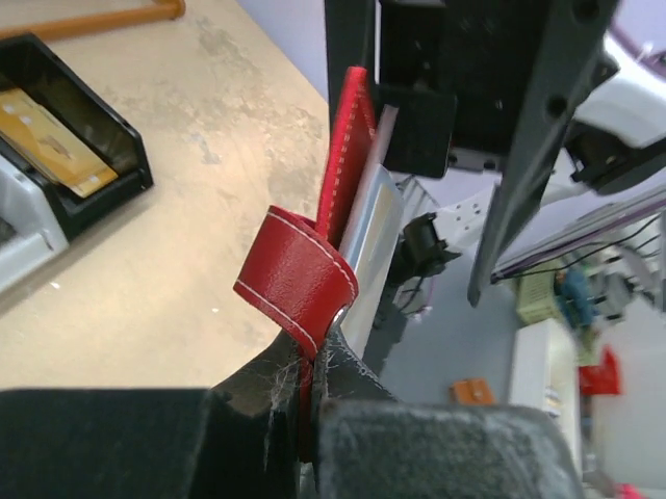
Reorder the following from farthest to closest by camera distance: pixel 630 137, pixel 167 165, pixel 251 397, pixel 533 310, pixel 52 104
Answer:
pixel 533 310 → pixel 167 165 → pixel 52 104 → pixel 630 137 → pixel 251 397

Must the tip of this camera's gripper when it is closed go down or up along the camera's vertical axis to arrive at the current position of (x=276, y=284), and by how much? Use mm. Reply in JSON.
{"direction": "up", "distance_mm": 18}

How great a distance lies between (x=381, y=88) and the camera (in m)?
0.20

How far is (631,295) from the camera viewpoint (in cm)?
135.5

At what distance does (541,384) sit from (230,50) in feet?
2.74

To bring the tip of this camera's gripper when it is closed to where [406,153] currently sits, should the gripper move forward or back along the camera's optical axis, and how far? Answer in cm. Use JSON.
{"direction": "forward", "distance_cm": 6.9}

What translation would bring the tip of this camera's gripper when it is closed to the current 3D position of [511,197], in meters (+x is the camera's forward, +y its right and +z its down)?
(0.008, 0.075, -0.047)

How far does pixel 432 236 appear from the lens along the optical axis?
0.60m

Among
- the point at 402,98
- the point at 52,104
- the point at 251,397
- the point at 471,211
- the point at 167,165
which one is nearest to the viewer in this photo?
the point at 251,397

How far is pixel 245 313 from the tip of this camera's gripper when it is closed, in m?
0.39

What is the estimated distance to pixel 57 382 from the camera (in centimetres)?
36.1

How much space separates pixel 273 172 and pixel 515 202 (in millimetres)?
537

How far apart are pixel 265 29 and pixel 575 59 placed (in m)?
0.84

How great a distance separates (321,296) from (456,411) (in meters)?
0.06

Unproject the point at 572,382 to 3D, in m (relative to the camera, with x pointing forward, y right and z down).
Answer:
(0.831, 0.487, 0.268)

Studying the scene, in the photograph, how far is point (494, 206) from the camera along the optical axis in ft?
0.52

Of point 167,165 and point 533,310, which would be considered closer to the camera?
point 167,165

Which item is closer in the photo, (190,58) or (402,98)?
(402,98)

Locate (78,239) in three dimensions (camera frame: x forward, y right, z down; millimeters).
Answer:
(423, -274, -14)

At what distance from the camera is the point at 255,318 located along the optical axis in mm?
521

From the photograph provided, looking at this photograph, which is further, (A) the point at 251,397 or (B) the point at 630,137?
(B) the point at 630,137

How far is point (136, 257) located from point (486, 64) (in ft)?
1.36

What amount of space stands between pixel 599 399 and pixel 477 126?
3.43 metres

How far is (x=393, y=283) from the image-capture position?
0.69 meters

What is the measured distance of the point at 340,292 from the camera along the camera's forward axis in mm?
95

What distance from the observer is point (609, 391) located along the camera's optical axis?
2.82m

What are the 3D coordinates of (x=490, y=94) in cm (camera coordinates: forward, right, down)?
(18.5, 7.0, -7.3)
